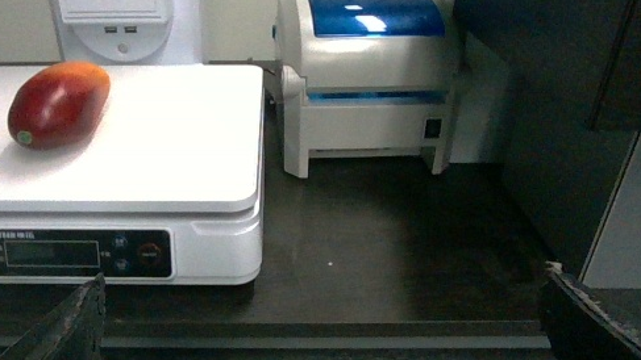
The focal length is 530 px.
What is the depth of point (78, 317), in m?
0.09
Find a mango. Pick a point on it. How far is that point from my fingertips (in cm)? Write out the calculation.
Where the fingertips would meet: pixel (310, 294), depth ≈ 10.1 cm
Mango: pixel (58, 104), depth ≈ 39.3 cm
Forward = object depth - fingertip depth = 39.3 - 10.1 = 29.2 cm
Right of the fingertips ≈ -16.1 cm
Down from the fingertips ≈ -7.5 cm
Total distance = sqrt(forward^2 + right^2 + down^2) = sqrt(29.2^2 + (-16.1)^2 + (-7.5)^2) = 34.2 cm
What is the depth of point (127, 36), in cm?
64.4
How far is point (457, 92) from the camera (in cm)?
51.1
